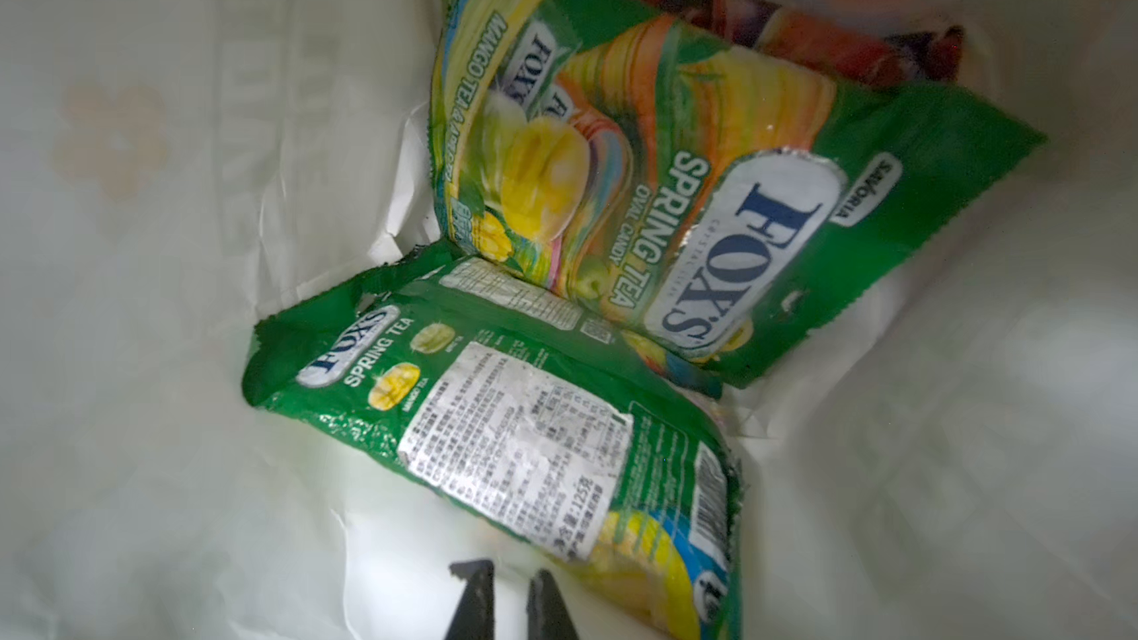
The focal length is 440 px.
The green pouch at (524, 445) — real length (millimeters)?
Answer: Approx. 158 mm.
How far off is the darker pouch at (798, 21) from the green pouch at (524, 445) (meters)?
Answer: Approx. 0.155 m.
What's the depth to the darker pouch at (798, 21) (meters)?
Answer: Approx. 0.144 m.
